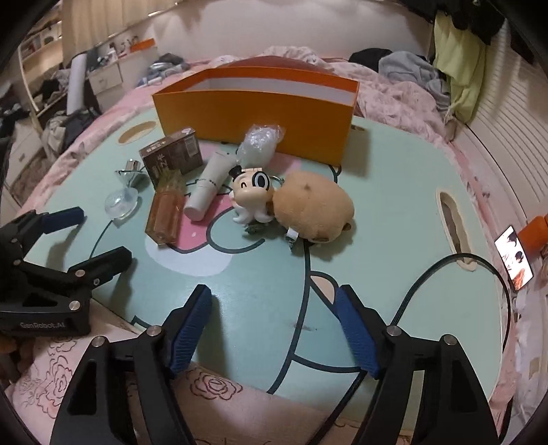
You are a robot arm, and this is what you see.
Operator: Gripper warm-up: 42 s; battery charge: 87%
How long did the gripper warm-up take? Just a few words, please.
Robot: It took 42 s.
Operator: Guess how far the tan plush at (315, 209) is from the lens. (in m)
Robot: Roughly 0.126 m from the viewpoint.
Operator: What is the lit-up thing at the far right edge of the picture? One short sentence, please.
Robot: It looks like a phone with its screen on.
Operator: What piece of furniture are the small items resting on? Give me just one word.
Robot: Table
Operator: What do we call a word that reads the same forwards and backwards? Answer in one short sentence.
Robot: A word like that is called a palindrome.
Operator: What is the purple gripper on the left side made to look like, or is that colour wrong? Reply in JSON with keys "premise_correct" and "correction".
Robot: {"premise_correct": false, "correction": "The gripper on the left side is black, not purple."}
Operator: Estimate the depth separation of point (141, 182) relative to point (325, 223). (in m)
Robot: I'd say 0.058 m.
